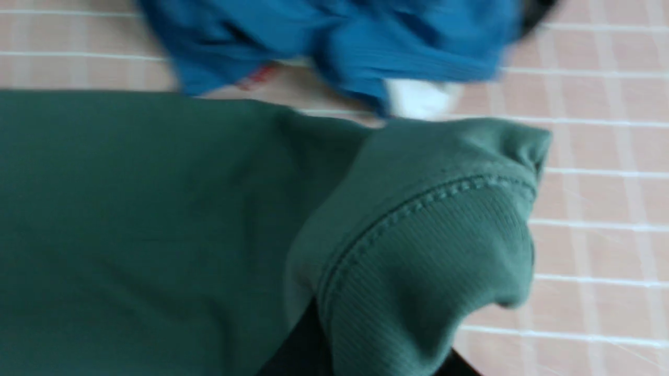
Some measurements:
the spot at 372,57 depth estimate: 31 cm.
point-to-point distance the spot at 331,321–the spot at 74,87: 39 cm.
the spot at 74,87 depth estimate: 39 cm.
